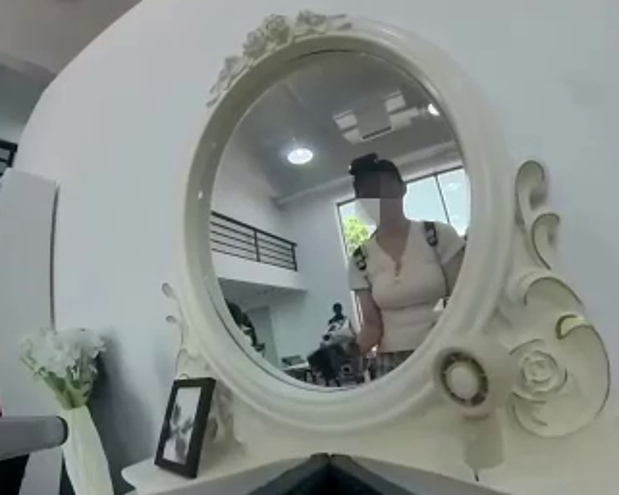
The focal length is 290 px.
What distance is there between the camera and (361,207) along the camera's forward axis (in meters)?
0.426

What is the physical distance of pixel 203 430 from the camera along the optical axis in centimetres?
36.6

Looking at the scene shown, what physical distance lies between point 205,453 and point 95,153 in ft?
3.633

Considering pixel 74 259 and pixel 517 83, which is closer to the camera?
pixel 517 83

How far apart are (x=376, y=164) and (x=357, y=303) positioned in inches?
8.08

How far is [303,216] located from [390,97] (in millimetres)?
230

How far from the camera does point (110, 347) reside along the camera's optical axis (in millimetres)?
707

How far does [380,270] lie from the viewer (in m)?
0.387

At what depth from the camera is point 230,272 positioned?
0.510 metres

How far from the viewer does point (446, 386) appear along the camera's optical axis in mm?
231

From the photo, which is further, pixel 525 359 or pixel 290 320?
pixel 290 320

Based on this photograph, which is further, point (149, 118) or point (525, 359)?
point (149, 118)

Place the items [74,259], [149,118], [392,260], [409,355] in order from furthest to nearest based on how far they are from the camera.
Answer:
[74,259] → [149,118] → [392,260] → [409,355]

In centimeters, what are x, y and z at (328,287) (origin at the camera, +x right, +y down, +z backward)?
(2.8, 5.8, -42.0)

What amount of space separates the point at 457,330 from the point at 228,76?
1.936 feet

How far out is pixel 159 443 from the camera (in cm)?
39.4

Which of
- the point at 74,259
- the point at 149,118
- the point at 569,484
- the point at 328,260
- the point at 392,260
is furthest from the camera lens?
the point at 74,259

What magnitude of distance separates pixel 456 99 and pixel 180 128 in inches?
23.47

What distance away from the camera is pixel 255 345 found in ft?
1.473

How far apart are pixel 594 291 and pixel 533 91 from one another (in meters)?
0.268

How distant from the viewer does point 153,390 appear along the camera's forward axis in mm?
584

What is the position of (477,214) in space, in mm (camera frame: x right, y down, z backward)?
(184, -43, -300)

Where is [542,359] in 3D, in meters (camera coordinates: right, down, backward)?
(0.237, 0.102, -0.227)
